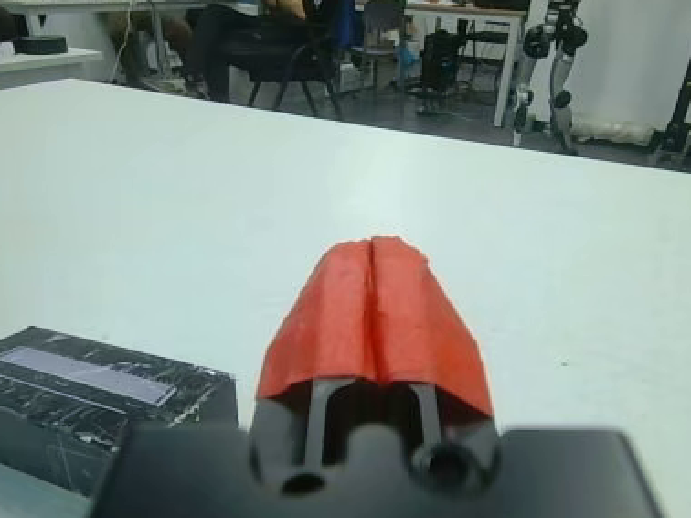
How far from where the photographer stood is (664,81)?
2.804m

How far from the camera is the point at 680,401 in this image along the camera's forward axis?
0.857ft

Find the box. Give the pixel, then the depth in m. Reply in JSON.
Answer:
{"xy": [66, 401], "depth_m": 0.207}

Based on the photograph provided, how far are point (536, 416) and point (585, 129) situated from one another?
3.183 metres

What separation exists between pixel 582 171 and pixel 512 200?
0.564 ft

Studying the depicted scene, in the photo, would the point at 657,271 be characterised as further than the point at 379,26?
No

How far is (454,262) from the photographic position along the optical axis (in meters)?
0.396

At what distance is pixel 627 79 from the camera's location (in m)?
2.893

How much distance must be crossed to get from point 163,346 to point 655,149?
316.8 cm

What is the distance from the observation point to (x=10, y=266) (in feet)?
1.204

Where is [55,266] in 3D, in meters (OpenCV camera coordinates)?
(-0.191, 0.005, 0.369)

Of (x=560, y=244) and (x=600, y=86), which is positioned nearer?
(x=560, y=244)

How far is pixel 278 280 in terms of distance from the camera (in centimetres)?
36.2

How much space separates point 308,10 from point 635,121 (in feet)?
5.891

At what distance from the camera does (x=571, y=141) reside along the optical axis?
9.721ft

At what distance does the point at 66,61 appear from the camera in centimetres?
104.3

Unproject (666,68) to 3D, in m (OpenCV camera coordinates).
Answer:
(1.629, -0.962, 2.782)

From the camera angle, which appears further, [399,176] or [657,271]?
[399,176]
